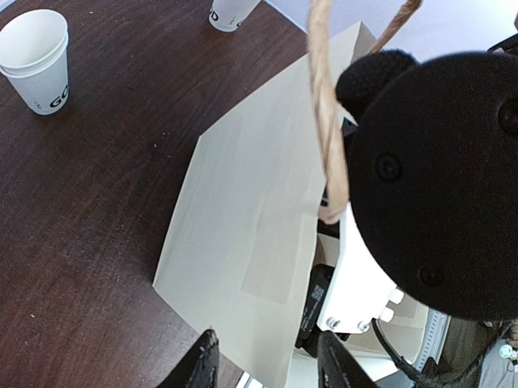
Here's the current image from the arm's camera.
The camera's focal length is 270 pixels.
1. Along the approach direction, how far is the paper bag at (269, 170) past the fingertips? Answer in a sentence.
The approach depth from the fingertips to the paper bag at (269, 170) is about 3.6 in.
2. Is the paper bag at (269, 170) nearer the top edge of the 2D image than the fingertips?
Yes.
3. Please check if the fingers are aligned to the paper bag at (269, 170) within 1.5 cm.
No.
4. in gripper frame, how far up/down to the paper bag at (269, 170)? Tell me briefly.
Move 1.5 in up.
